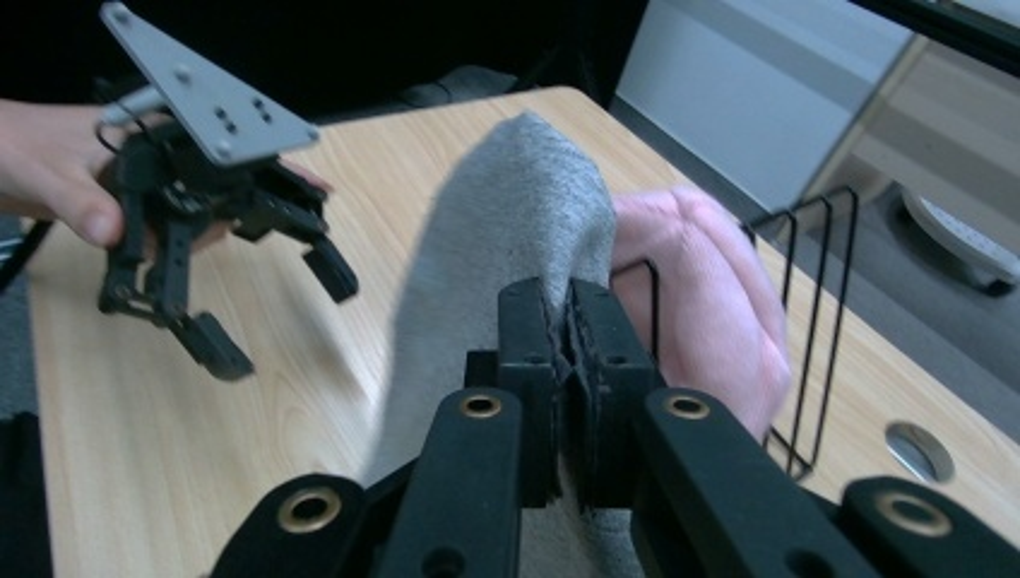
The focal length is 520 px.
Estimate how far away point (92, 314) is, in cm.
35.7
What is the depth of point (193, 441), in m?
0.311
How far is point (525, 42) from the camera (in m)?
1.659
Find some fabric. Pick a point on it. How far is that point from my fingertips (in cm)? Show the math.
Where the fingertips would meet: at (550, 319), depth ≈ 11.2 cm
Fabric: at (720, 307), depth ≈ 21.1 cm
Forward = object depth - fingertip depth = 21.1 - 11.2 = 9.9 cm
Right of the fingertips ≈ 7.7 cm
Down from the fingertips ≈ 0.1 cm
Straight-line distance = √(forward² + right² + down²) = √(9.9² + 7.7² + 0.1²) = 12.5 cm
